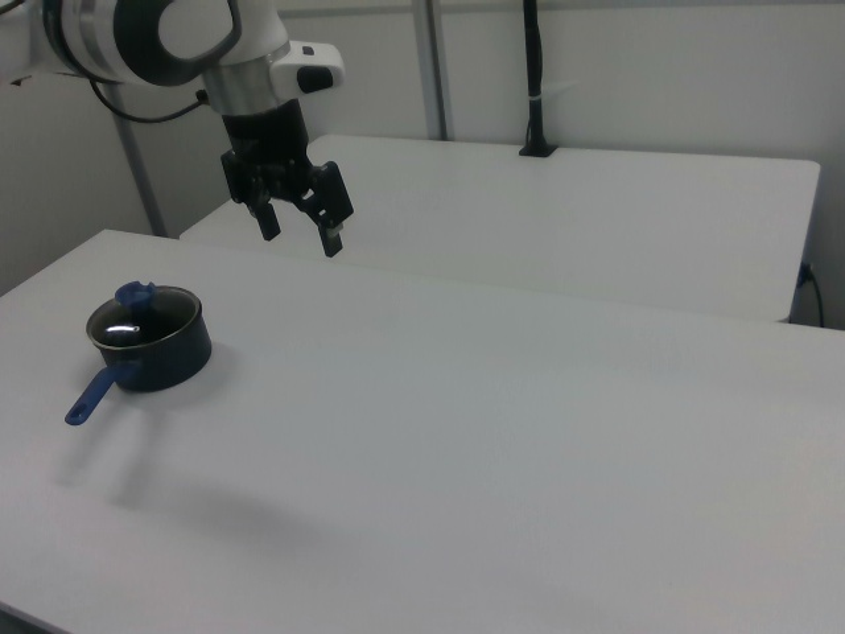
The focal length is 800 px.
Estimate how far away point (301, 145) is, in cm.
78.3
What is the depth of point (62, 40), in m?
0.66
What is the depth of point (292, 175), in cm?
79.3
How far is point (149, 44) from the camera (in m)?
0.62
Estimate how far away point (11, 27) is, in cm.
64.5
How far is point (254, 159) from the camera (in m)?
0.77
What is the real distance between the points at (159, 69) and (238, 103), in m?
0.10
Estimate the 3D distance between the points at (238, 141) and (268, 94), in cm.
6.3
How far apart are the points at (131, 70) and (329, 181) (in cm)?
21.3
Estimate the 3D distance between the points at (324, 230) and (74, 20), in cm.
29.4
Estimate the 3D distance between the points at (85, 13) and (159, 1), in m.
0.07
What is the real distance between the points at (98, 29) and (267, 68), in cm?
14.9
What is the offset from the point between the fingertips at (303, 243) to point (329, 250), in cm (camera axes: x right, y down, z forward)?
3.3, 1.0, -3.8
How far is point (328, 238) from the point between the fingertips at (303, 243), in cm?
5.5
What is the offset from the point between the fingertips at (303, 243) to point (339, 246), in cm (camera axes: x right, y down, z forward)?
4.4, 0.6, -3.6
